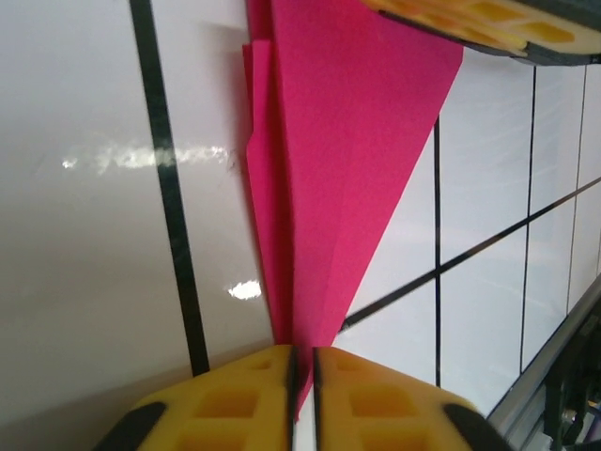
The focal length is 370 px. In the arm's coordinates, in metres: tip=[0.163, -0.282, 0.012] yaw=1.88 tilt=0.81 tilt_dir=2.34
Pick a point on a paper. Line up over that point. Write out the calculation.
Paper: pixel (347, 141)
Where the gripper would land: (290, 355)
Offset right in the image ≈ 0.018 m
Offset up in the image ≈ 0.056 m
Image right, in the arm's axes = (cos(yaw), sin(yaw)) = (cos(1.88), sin(1.88)) = (-0.304, 0.953)
Image up, in the arm's axes = (-sin(yaw), cos(yaw)) = (-0.953, -0.304)
Move = offset right * image right + offset up * image up = 0.018 * (-0.304, 0.953) + 0.056 * (-0.953, -0.304) = (-0.059, 0.000) m
Goal = tip + move = (0.163, -0.282) + (-0.059, 0.000) = (0.104, -0.282) m
Distance to move = sqrt((-0.059)^2 + 0.000^2) = 0.059 m
Lined up to begin with (within 0.02 m)? 0.059 >= 0.02, so no
